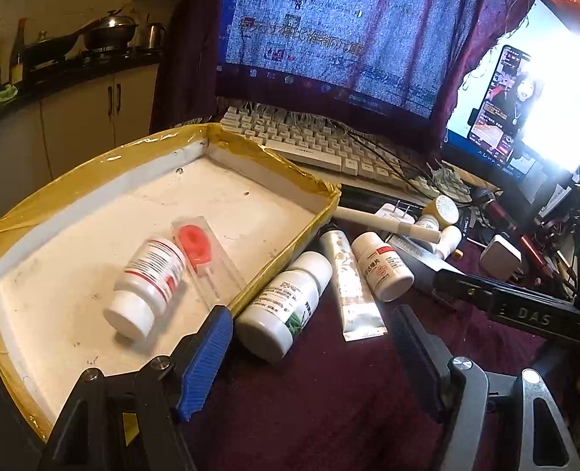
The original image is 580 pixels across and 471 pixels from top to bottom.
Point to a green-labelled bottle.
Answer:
(282, 307)

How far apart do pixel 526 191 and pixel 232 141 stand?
22.73 inches

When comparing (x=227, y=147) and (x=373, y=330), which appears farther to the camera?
(x=227, y=147)

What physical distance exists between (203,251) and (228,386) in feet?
0.339

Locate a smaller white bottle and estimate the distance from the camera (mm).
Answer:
(381, 268), 193 mm

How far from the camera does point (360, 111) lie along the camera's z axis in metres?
0.383

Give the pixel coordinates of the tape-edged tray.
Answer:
[49, 190]

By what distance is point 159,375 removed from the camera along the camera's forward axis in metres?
0.068

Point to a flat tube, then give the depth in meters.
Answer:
(351, 285), 0.194 meters

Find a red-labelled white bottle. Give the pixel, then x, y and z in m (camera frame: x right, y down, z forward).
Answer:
(146, 285), at (-0.080, 0.027, 0.131)

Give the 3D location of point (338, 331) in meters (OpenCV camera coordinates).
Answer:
(0.034, 0.068, 0.176)

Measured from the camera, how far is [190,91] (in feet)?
1.013

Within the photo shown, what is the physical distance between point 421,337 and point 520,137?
12.40 inches

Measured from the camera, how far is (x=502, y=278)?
25.8 centimetres

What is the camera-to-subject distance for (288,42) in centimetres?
33.3

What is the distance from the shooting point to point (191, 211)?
0.776 ft

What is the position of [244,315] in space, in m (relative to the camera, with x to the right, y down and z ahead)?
(-0.025, 0.043, 0.137)

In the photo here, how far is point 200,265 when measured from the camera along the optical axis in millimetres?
191

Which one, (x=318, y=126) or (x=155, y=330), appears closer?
(x=155, y=330)

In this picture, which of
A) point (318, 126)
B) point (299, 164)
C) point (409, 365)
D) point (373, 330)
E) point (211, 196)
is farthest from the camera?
point (318, 126)

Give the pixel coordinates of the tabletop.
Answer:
(329,402)

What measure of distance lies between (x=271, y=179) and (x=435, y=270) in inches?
7.48

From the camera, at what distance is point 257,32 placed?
324 mm
